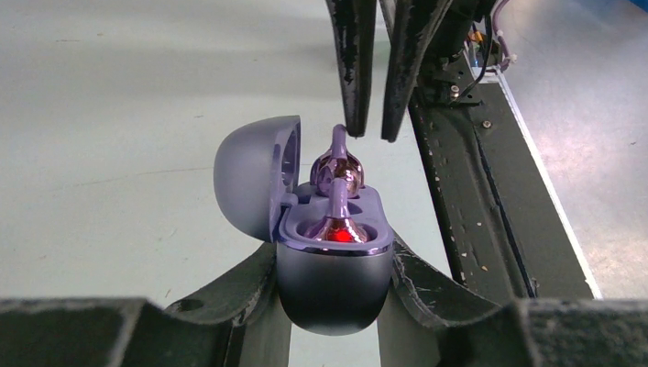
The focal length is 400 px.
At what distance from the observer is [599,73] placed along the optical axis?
0.515m

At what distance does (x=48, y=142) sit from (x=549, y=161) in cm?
51.9

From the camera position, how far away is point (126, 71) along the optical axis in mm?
450

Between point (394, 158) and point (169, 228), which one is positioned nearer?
point (169, 228)

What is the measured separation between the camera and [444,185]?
398mm

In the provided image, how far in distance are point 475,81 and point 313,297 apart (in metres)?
0.461

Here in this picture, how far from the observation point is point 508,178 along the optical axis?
40.7 cm

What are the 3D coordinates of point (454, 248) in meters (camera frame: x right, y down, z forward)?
(0.122, 0.060, 0.364)

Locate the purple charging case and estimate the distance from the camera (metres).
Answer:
(335,277), 0.084 metres

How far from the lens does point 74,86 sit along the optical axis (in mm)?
432

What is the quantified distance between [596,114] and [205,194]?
470mm

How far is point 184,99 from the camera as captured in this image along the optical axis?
1.428ft

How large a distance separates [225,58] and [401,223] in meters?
0.286

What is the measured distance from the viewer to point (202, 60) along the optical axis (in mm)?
470

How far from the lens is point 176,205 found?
1.202ft

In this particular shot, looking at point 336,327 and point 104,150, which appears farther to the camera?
point 104,150

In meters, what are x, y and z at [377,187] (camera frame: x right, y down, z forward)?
(0.054, 0.004, 0.393)

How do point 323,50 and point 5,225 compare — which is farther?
point 323,50
